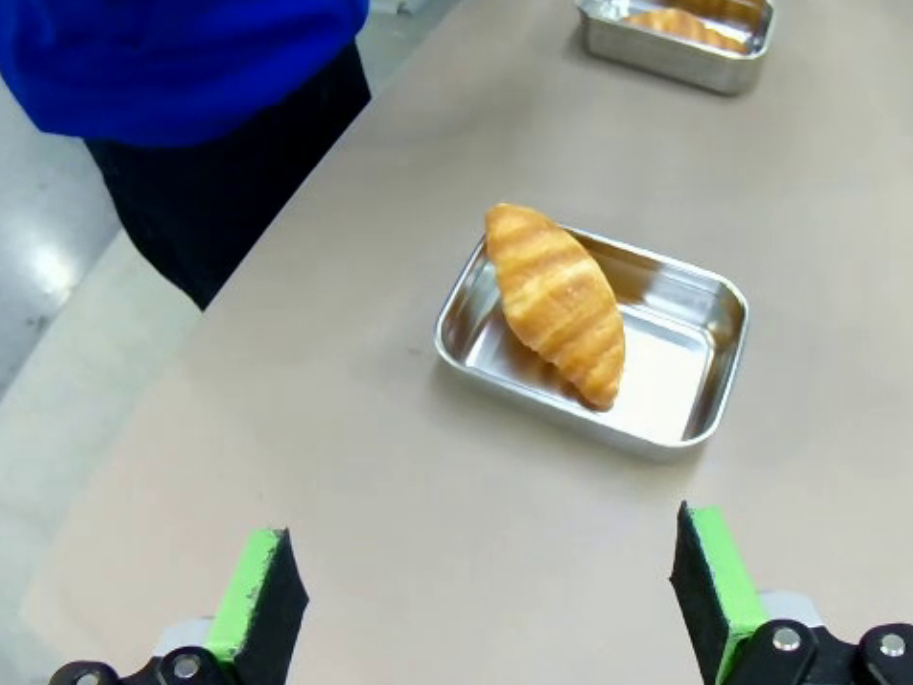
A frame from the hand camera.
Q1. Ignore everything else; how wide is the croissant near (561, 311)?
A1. 2.7 inches.

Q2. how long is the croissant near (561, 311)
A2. 4.8 inches.

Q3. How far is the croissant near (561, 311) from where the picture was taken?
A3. 16.7 inches.

